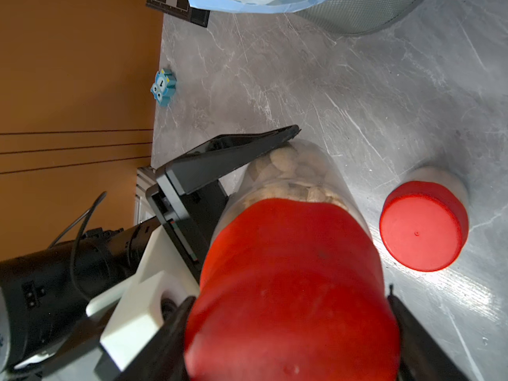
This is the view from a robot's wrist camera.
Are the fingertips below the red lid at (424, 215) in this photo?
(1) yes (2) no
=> (1) yes
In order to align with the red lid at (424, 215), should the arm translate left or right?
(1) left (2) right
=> (2) right
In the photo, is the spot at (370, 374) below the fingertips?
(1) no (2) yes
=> (2) yes
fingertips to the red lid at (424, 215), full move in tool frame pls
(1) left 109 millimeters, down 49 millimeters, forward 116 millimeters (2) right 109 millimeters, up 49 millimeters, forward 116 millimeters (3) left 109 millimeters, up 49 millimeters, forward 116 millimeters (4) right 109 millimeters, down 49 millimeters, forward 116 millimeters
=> (4) right 109 millimeters, down 49 millimeters, forward 116 millimeters
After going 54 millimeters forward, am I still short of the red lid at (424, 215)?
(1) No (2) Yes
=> (2) Yes
